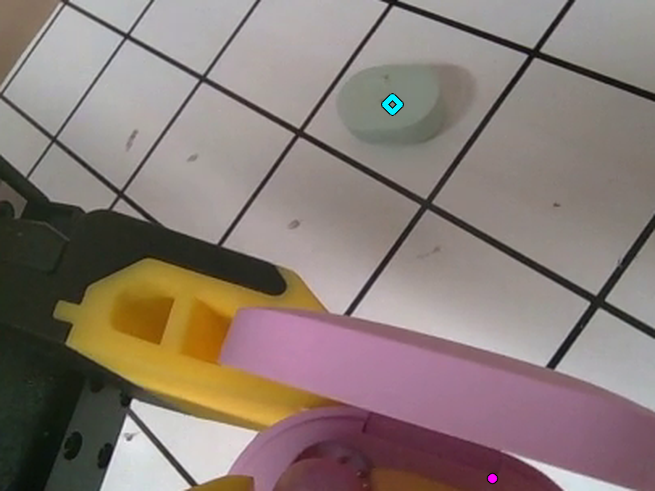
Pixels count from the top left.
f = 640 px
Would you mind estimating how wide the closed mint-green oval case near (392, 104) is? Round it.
About 6 cm across.
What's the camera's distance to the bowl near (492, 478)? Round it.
The depth is 9 cm.
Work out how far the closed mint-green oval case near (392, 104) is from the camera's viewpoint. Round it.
Approximately 34 cm.
